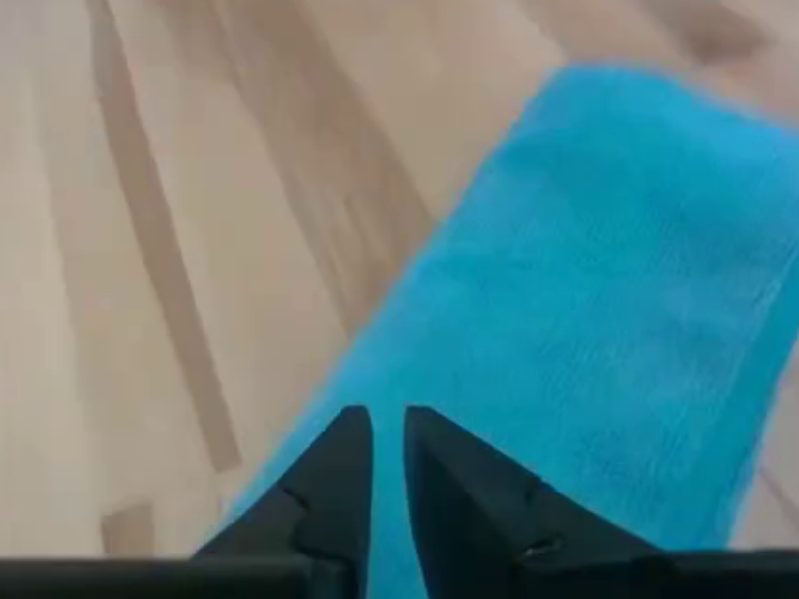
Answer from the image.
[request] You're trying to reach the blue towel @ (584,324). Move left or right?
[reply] right
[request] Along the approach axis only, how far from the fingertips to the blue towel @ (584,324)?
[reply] 2.5 inches
